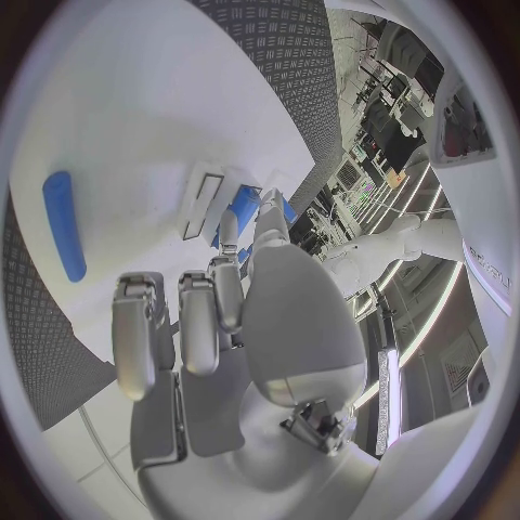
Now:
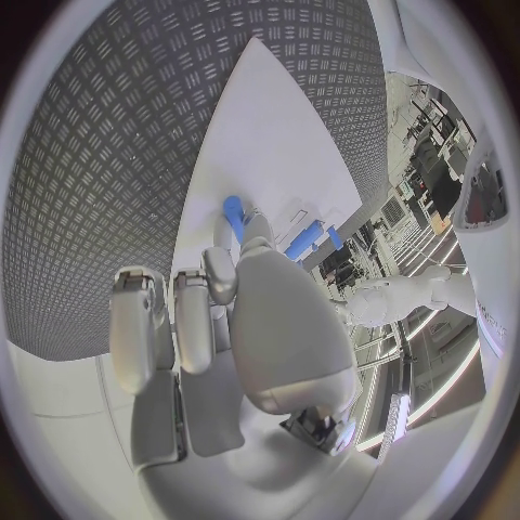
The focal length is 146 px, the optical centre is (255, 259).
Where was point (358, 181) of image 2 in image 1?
[303, 130]
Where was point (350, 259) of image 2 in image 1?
[312, 228]
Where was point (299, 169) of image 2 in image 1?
[186, 107]
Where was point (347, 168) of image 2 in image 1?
[282, 106]
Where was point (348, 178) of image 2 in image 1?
[287, 122]
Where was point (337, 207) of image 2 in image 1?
[281, 168]
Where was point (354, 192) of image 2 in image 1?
[302, 146]
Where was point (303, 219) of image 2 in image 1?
[225, 189]
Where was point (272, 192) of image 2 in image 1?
[148, 159]
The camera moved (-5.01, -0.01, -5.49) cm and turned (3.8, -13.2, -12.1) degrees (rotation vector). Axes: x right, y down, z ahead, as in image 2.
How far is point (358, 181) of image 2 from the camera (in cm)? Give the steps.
Match in image 1: (303, 130)
Lens distortion: too large to triangulate
Depth by eye ≈ 19.9 cm
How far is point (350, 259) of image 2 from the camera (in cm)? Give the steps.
Match in image 1: (312, 228)
Lens distortion: too large to triangulate
Depth by eye ≈ 159.1 cm
